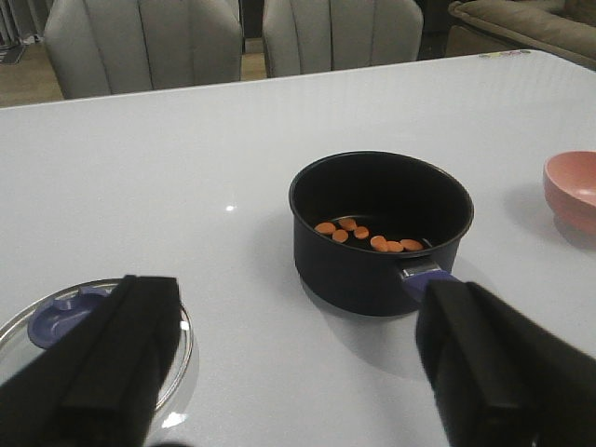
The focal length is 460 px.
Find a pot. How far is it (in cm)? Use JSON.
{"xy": [396, 195], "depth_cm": 49.3}
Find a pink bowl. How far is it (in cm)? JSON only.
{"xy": [570, 172], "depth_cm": 55.2}
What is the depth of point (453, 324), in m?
0.091
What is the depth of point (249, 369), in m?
0.374
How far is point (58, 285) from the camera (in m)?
0.448
